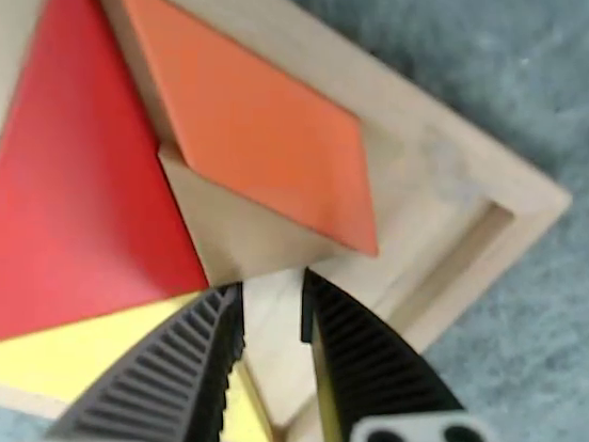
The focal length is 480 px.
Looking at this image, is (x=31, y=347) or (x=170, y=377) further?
(x=31, y=347)

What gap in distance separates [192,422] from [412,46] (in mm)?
79

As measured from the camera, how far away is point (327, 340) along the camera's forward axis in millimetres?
98

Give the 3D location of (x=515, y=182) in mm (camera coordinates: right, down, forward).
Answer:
(47, -8, 104)

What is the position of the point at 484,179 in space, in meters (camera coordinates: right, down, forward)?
(0.041, -0.009, 0.104)

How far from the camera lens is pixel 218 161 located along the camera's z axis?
0.095m

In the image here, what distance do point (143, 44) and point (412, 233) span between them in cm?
7.3

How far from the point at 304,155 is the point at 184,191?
26mm

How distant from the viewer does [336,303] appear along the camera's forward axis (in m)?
0.109

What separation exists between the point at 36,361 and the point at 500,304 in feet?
0.410

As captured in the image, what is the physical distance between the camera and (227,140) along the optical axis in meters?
0.093

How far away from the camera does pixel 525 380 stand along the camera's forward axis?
0.155 metres

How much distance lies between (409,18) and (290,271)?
62 millimetres

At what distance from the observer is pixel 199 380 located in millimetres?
89

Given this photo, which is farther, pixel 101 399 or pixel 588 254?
pixel 588 254

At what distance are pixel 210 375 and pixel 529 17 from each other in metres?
0.090

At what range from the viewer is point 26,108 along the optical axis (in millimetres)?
85

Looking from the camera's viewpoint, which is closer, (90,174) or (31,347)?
(90,174)

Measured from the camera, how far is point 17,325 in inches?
4.69

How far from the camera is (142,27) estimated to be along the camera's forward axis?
3.14 inches

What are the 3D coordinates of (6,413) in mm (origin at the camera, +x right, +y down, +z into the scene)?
(-87, 59, 147)
